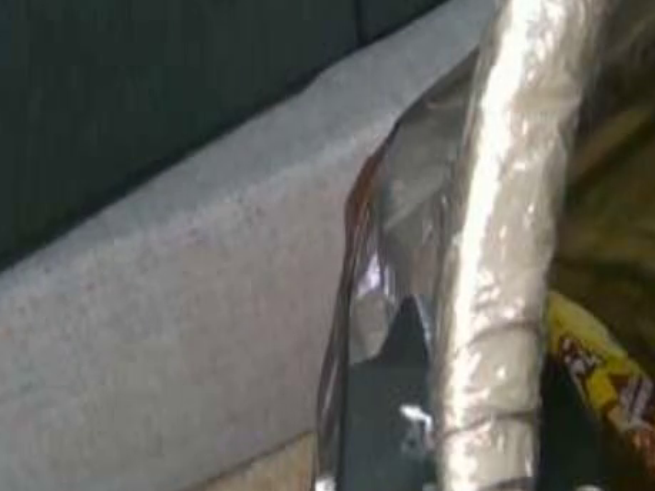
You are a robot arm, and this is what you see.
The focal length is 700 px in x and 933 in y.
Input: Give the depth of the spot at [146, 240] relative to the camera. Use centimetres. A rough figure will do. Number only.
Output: 35
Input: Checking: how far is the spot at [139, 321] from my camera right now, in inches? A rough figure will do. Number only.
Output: 15
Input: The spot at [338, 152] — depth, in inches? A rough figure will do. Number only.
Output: 15
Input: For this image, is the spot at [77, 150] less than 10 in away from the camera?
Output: No
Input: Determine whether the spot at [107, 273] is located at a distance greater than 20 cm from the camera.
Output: Yes
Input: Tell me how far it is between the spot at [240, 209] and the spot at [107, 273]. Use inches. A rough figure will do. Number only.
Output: 3
